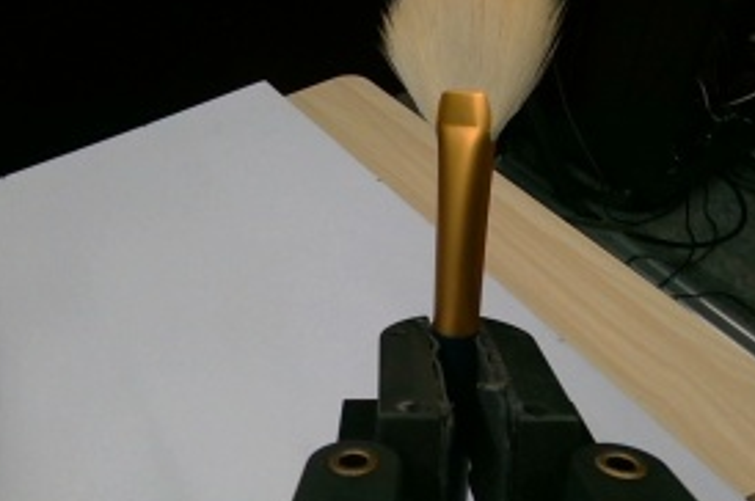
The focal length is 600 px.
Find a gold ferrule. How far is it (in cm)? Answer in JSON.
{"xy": [461, 116], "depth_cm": 8.2}
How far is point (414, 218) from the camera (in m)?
0.437
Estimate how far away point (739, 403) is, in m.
0.350
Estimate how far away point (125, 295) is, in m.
0.405
